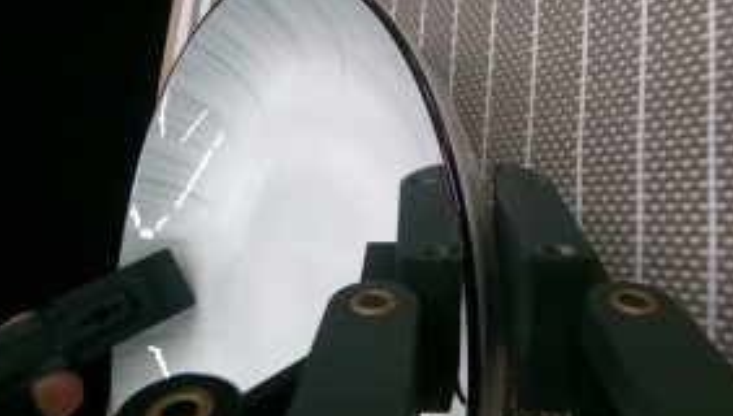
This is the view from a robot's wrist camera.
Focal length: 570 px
Prompt: At which pixel can you see the plate, and how far away, in centimeters?
Response: [295, 191], 18 centimeters

Prompt: Find the placemat and give the pixel.
Response: [718, 63]

